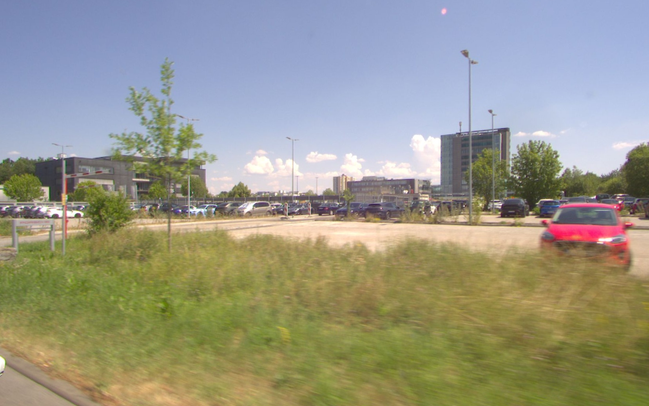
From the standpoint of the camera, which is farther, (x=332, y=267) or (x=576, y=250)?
(x=576, y=250)

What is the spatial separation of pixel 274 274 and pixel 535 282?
4549 millimetres

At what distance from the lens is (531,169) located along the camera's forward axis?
4914cm

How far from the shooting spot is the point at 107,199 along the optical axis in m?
16.1

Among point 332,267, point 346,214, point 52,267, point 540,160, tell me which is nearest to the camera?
point 332,267

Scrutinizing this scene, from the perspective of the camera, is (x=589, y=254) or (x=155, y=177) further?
(x=155, y=177)

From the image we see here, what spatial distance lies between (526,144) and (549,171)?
4.96 meters

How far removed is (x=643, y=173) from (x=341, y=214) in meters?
37.8

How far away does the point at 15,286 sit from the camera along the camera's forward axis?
22.4 ft

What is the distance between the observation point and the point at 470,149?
23887mm

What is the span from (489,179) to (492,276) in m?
53.4

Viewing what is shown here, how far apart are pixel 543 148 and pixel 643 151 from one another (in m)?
10.8

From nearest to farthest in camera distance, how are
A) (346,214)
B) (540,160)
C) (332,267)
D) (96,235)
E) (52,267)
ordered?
(332,267) < (52,267) < (96,235) < (346,214) < (540,160)

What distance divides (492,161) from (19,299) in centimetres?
5685

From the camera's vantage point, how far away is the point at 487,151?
2160 inches

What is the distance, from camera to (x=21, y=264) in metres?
9.19

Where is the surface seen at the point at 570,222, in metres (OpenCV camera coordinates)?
(6.58, 0.51, 9.96)

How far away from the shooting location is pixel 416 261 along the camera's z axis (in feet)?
25.1

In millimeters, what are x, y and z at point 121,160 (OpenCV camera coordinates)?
(-4818, -965, 9473)

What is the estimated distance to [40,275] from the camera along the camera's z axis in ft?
26.1

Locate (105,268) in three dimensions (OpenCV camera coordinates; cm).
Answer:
(-447, 129, 810)

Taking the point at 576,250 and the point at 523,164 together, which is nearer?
the point at 576,250

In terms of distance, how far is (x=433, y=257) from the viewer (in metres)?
7.60
